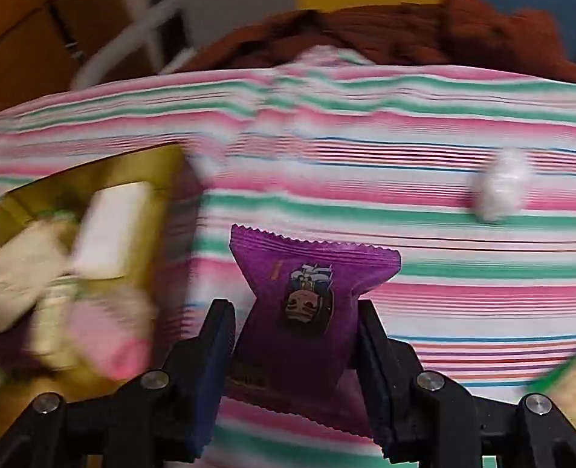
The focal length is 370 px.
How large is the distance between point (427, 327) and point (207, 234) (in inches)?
7.20

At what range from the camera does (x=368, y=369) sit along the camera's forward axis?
0.091 m

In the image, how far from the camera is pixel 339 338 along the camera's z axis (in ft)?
0.340

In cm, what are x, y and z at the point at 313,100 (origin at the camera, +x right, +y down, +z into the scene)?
(2.7, -13.7, 36.7)

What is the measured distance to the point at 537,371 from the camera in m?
0.186

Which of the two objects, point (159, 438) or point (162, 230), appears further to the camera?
point (162, 230)

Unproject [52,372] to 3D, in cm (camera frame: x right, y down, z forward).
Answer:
(-19.7, 12.0, 25.3)

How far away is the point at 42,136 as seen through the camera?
0.527 meters

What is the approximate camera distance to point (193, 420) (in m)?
0.071

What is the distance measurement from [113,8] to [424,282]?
5.159 ft

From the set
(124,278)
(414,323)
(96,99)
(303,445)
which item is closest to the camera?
(303,445)

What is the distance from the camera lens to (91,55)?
3.759 ft

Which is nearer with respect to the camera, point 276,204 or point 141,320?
point 141,320

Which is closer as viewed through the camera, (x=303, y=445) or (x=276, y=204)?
(x=303, y=445)

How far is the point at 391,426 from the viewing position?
0.231ft

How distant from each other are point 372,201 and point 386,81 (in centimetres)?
16.8

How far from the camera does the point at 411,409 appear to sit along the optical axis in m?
0.075

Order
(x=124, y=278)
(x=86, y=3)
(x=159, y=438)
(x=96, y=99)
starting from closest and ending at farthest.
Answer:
1. (x=159, y=438)
2. (x=124, y=278)
3. (x=96, y=99)
4. (x=86, y=3)

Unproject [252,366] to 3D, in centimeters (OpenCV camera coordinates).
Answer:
(-1.0, 3.9, 10.3)

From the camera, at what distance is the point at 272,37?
24.38 inches

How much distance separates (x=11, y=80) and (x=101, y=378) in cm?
112.9

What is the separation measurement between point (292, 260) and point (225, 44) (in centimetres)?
69.3

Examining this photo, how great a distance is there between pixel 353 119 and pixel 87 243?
0.278m
